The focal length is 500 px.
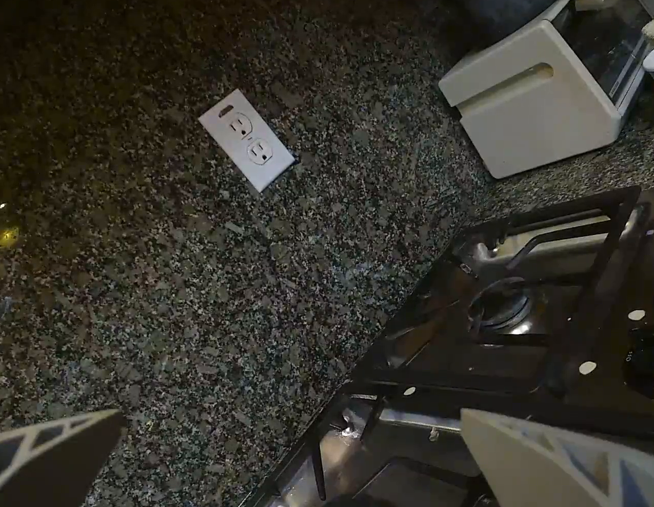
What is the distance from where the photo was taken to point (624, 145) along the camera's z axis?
2.068 ft

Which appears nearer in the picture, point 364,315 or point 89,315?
point 89,315

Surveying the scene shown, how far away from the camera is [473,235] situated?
2.162 feet

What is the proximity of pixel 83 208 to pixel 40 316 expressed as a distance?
0.119 meters

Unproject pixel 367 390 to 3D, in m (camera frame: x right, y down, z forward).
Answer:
(0.043, 0.143, 0.520)

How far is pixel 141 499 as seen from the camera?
483 millimetres

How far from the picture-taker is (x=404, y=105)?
0.743 meters

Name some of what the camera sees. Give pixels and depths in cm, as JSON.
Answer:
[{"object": "white toaster oven", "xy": [545, 106], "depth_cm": 66.8}]

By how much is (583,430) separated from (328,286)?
14.26 inches

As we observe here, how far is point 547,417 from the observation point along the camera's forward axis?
347 mm

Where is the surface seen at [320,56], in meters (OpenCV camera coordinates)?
(-0.007, -0.268, 0.676)

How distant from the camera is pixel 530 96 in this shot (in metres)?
0.673

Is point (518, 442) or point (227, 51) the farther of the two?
point (227, 51)

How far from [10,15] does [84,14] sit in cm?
7.9

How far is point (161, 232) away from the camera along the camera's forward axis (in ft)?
1.755

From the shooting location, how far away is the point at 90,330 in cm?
48.3

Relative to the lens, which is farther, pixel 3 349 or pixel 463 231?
pixel 463 231

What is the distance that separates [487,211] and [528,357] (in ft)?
1.222
